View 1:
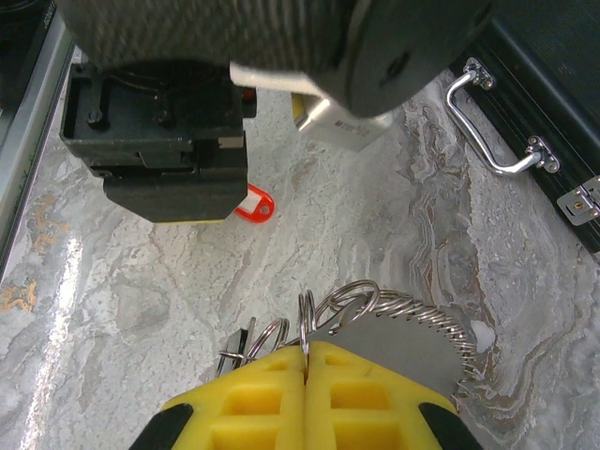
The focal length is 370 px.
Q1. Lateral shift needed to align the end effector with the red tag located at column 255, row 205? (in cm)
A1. Left: 3.1 centimeters.

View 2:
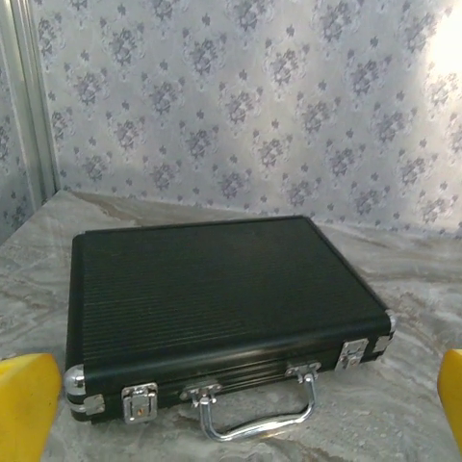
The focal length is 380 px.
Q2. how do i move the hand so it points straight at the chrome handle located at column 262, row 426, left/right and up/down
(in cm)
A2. Right: 1.4 centimeters, then down: 20.8 centimeters.

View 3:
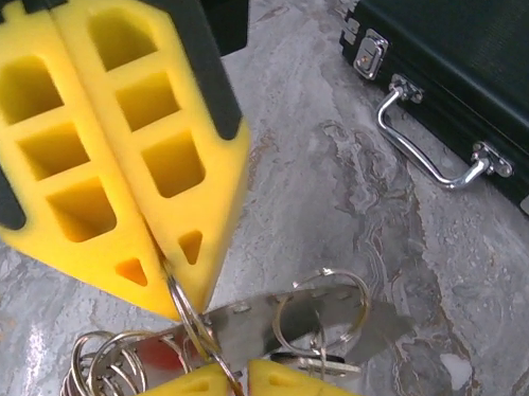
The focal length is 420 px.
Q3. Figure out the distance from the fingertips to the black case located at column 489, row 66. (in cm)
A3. 34.6 centimeters.

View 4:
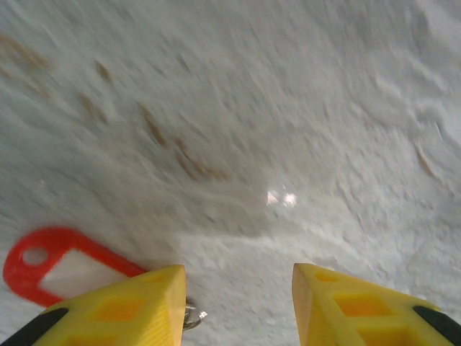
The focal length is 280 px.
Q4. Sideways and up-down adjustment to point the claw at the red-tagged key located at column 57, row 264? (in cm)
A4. Left: 5.6 centimeters, then up: 0.9 centimeters.

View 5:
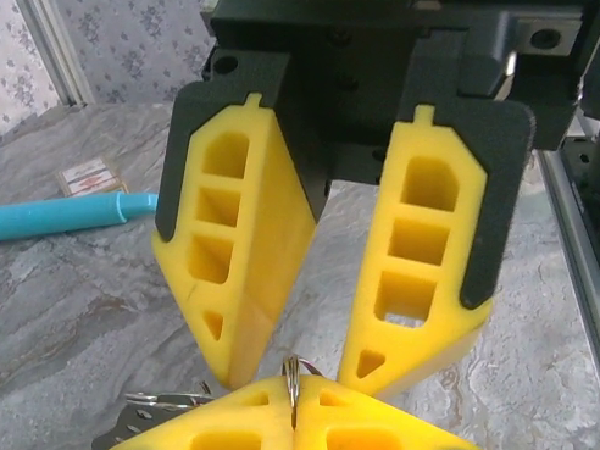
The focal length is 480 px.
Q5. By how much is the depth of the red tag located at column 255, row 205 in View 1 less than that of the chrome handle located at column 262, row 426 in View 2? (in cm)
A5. 6.8 centimeters.

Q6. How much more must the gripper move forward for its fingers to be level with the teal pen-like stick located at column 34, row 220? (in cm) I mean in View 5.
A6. 35.0 centimeters.

